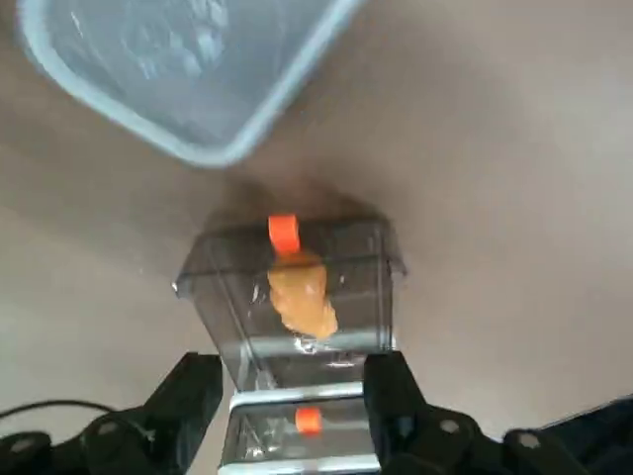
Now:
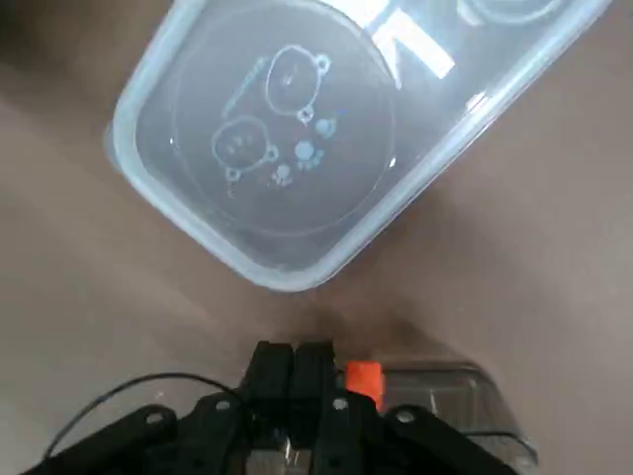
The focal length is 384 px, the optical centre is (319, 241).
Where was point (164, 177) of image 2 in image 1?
[87, 75]
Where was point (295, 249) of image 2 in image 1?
[216, 130]
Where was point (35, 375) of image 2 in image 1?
[28, 256]
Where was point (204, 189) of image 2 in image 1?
[126, 83]
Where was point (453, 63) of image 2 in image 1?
out of view
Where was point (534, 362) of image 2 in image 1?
[421, 205]
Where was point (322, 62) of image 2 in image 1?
out of view
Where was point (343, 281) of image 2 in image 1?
[261, 154]
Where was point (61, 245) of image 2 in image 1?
[13, 145]
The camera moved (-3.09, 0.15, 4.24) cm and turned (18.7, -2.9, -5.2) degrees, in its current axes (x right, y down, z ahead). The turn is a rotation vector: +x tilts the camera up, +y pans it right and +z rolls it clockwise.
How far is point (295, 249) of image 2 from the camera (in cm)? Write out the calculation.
Same point in image 1: (216, 130)
Lens distortion: small
With the camera's turn undone = (216, 130) rotated by (-18.7, 2.9, 5.2) degrees = (245, 251)
Parallax in x = 245 − 295 = -50 px
Pixels from centre = 245 − 319 = -74 px
Depth = (focal length × move right − pixels from centre × move ahead) / parallax = (384 × (-3.09) − (-74) × 4.24) / (-50) = (-1186.56 − (-313.76)) / (-50) = -872.8 / (-50) = 17.5 cm
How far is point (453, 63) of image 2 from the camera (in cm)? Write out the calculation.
Same point in image 1: out of view, so can't triangulate
Depth ≈ 13.9 cm
